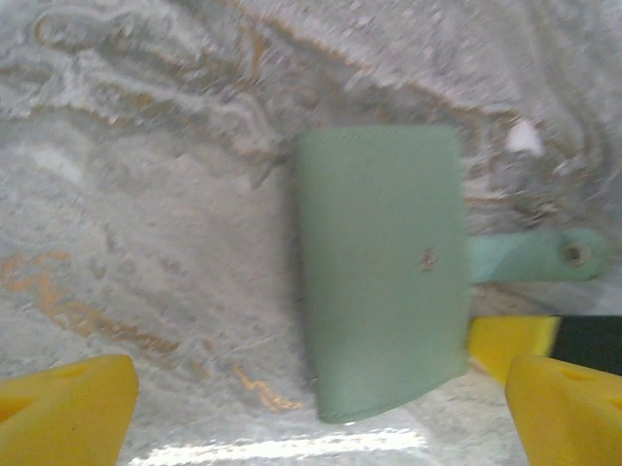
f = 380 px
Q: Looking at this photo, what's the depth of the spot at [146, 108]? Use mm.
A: 139 millimeters
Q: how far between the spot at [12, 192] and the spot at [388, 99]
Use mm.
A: 147 millimeters
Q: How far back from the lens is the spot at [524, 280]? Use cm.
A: 17.0 centimeters
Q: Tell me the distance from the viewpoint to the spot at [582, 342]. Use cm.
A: 13.1 centimeters
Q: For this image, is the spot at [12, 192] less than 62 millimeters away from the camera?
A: no
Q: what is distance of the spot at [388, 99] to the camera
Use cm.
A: 16.6 centimeters
